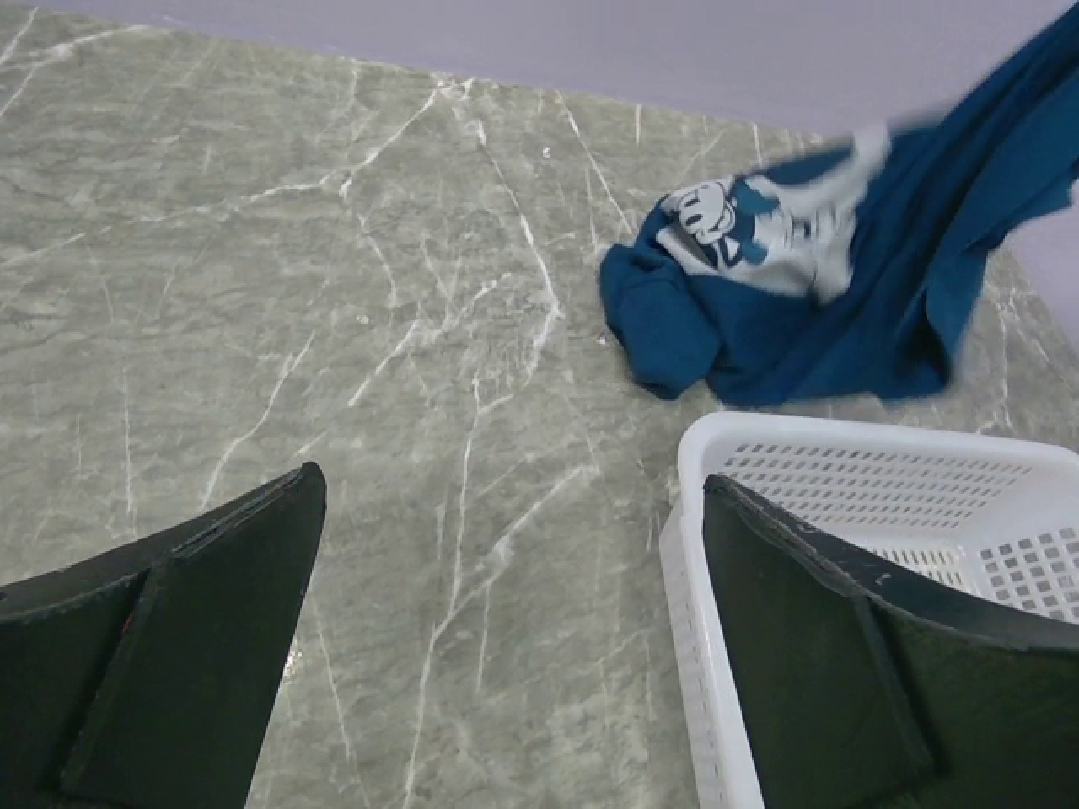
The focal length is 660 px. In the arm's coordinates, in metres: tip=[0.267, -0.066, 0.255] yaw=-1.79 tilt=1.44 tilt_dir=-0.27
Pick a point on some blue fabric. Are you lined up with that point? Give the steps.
Blue fabric: at (695, 310)
Spot straight below the gripper: (374, 669)
Gap right in the picture ≈ 0.192 m
Gap up in the picture ≈ 0.253 m
Picture right, in the arm's axes = (cos(yaw), sin(yaw)) = (cos(-1.79), sin(-1.79)) = (-0.217, -0.976)
Picture up, in the arm's axes = (-sin(yaw), cos(yaw)) = (0.976, -0.217)
Move = gap right * picture right + gap up * picture up = 0.192 * (-0.217, -0.976) + 0.253 * (0.976, -0.217) = (0.205, -0.242) m
New position = tip + move = (0.267, -0.066) + (0.205, -0.242) = (0.472, -0.308) m
Distance to move = sqrt(0.205^2 + (-0.242)^2) = 0.317 m
Lined up (within 0.02 m)? 0.317 >= 0.02, so no
